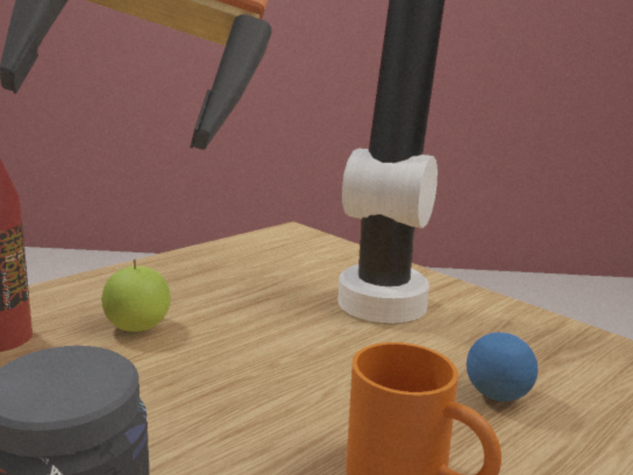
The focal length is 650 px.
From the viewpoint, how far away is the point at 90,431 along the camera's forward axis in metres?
0.235

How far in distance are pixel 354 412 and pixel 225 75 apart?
0.800 ft

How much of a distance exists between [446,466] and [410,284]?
277 millimetres

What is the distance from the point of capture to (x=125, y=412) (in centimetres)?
24.8

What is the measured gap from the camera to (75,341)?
60.2 centimetres

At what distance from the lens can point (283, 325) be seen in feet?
2.160

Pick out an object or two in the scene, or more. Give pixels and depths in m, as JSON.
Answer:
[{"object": "jar", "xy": [65, 459], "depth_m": 0.235}, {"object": "ball", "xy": [502, 367], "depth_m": 0.520}, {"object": "mug", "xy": [410, 426], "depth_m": 0.404}]

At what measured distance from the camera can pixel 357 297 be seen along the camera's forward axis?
2.197ft

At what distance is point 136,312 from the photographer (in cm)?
59.8

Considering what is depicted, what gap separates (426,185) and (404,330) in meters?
0.146

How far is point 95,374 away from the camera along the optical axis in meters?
0.261

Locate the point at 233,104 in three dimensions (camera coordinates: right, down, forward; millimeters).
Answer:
(-37, -59, 283)

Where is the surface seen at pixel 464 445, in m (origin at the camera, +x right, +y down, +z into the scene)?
(0.107, 0.151, 0.489)

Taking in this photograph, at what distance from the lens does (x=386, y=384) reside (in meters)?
0.467
